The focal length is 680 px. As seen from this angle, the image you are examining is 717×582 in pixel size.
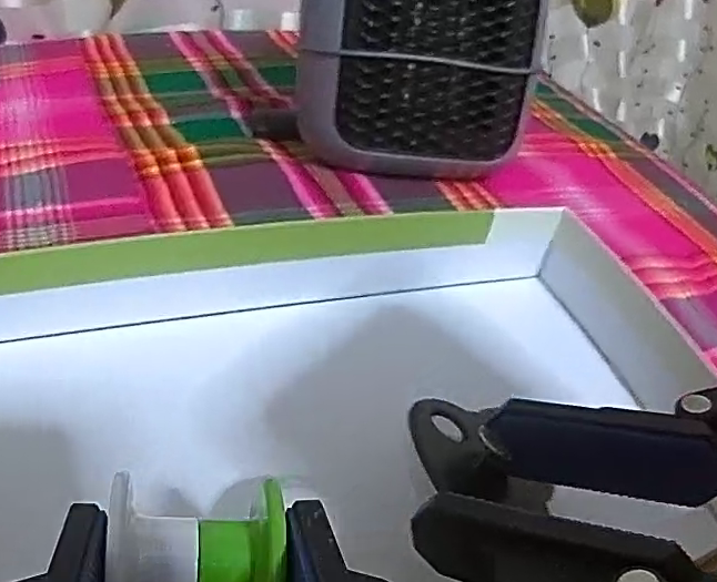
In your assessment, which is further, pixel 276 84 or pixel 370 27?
pixel 276 84

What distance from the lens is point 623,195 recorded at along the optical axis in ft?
1.270

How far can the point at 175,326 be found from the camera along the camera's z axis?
22.0 centimetres

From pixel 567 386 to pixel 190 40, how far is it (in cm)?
37.0

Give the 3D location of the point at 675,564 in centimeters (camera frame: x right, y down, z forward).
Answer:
(5.5, 4.3, 9.8)

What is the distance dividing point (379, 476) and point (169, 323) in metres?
0.087

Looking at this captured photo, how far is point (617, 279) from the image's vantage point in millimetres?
246

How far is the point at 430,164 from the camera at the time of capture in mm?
328

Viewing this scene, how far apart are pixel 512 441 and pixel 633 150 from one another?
0.377 metres

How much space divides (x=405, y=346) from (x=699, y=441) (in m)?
0.126

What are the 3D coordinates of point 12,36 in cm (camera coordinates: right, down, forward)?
(-24.0, -19.3, 42.8)

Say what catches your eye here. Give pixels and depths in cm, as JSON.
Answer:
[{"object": "small grey fan", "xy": [416, 28], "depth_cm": 29.0}, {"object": "small spool", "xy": [200, 559], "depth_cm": 10.8}, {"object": "white tray", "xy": [561, 258], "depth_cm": 27.3}]

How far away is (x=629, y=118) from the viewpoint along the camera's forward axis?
0.804 meters

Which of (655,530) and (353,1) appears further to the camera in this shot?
(353,1)

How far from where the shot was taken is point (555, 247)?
27.6 centimetres

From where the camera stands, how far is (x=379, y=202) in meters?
0.318

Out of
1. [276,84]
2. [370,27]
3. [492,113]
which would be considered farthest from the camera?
[276,84]

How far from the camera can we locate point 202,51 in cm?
45.1
